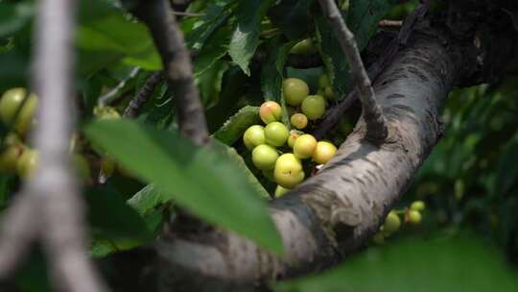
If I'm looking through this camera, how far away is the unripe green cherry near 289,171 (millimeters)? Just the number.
573

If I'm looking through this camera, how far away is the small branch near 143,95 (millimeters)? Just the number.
581

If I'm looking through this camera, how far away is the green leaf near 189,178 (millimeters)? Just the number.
378

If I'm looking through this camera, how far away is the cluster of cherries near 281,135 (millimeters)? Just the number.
595

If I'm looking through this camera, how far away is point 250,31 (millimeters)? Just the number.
621

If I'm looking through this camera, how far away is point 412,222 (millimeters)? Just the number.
775

